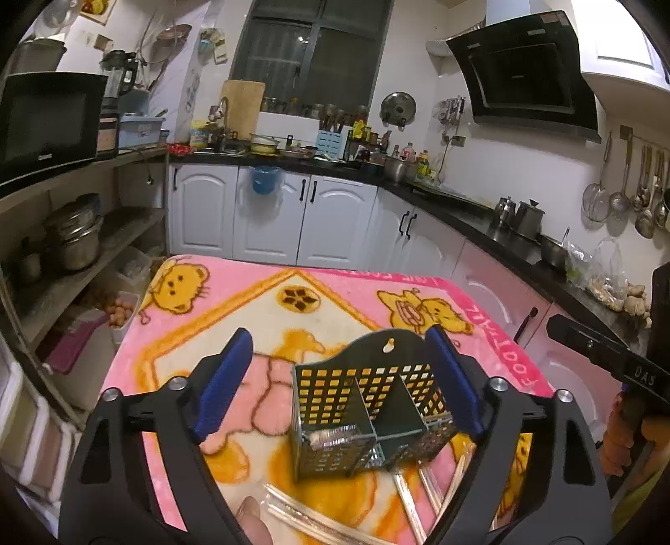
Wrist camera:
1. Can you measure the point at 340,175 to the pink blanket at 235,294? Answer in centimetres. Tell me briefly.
About 113.9 centimeters, straight-line.
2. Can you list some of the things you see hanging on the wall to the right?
Ladles, a skimmer and other long-handled metal utensils.
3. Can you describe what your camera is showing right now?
My gripper is over a dark plastic utensil caddy and some loose utensils on a colourful cloth, in a kitchen with white cabinets and a black range hood.
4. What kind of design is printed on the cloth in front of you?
It has orange and yellow cartoon animals on a pink and cream background.
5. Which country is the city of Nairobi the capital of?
Nairobi is the capital of Kenya.
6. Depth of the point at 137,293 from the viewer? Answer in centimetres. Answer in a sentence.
The camera is 90.8 centimeters from the point at 137,293.
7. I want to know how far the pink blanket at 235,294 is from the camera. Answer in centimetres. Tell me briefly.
Somewhere near 48.8 centimeters.
